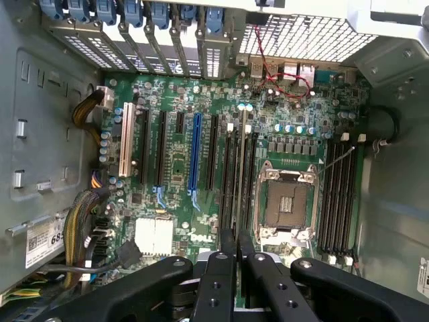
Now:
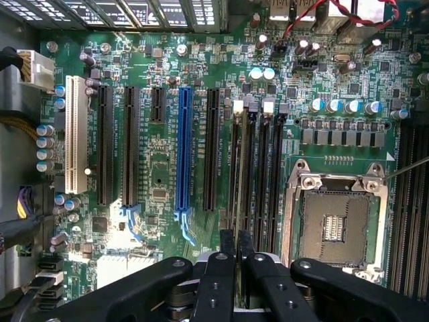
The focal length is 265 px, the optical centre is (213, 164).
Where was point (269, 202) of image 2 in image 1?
[247, 187]
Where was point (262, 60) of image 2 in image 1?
[245, 98]
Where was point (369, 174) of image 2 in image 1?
[308, 171]
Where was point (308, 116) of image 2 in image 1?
[272, 134]
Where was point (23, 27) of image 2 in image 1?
[97, 70]
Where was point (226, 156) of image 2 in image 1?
[221, 157]
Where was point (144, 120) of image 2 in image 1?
[170, 132]
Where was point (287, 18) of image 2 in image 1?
[260, 76]
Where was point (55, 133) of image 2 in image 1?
[111, 137]
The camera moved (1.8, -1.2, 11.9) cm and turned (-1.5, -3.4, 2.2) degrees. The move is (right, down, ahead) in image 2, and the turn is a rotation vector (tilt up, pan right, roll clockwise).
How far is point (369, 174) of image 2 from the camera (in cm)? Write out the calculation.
Match in image 1: (308, 171)
Lens distortion: small
Without the rotation = (308, 171) rotated by (1.5, 3.4, -2.2) degrees = (326, 160)
Parallax in x = 326 − 369 = -43 px
Pixels from centre = 326 − 213 = 113 px
Depth = (focal length × move right − pixels from centre × move ahead) / parallax = (265 × 1.8 − 113 × 11.9) / (-43) = (477 − 1344.7) / (-43) = -867.7 / (-43) = 20.2 cm
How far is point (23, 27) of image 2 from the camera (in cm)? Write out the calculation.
Match in image 1: (97, 70)
Lens distortion: small
Without the rotation = (97, 70) rotated by (1.5, 3.4, -2.2) degrees = (111, 69)
Parallax in x = 111 − 23 = 88 px
Pixels from centre = 111 − 213 = -102 px
Depth = (focal length × move right − pixels from centre × move ahead) / parallax = (265 × 1.8 − (-102) × 11.9) / 88 = (477 − (-1213.8)) / 88 = 1690.8 / 88 = 19.2 cm
